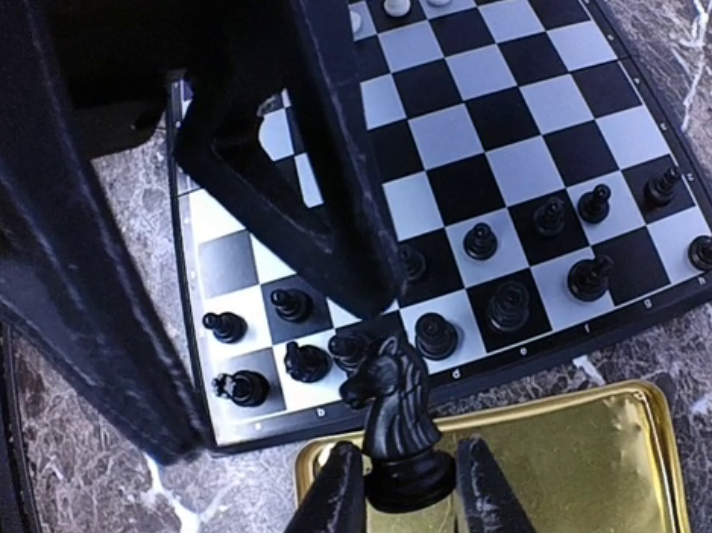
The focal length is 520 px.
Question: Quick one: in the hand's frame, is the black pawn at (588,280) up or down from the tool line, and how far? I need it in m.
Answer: down by 0.041 m

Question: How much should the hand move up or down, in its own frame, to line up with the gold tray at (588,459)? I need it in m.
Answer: down by 0.113 m

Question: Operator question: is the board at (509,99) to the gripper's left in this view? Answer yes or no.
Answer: no

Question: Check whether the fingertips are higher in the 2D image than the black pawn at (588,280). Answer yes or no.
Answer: no

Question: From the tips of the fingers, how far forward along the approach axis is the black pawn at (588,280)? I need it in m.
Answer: 0.122 m

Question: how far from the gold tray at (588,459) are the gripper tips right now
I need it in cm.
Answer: 16.0 cm

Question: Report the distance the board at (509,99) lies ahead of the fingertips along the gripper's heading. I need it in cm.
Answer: 20.6 cm

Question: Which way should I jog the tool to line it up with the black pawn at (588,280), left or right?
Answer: right

